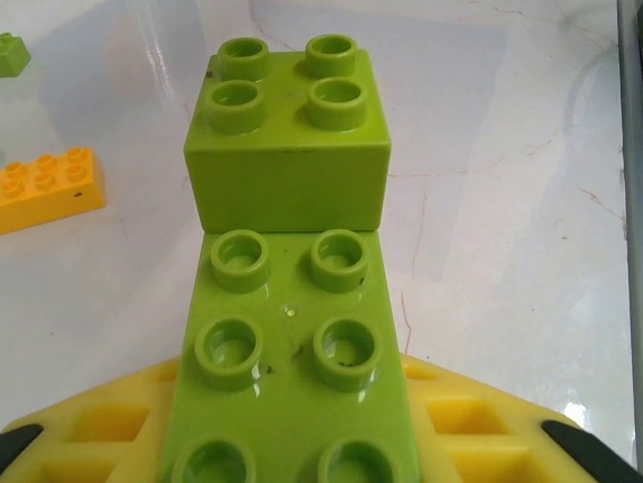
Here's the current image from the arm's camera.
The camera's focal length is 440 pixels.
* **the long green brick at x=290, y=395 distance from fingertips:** 0.04 metres
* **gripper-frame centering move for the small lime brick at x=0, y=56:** left: 0.23 metres / up: 0.03 metres
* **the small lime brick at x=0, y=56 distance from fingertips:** 0.37 metres
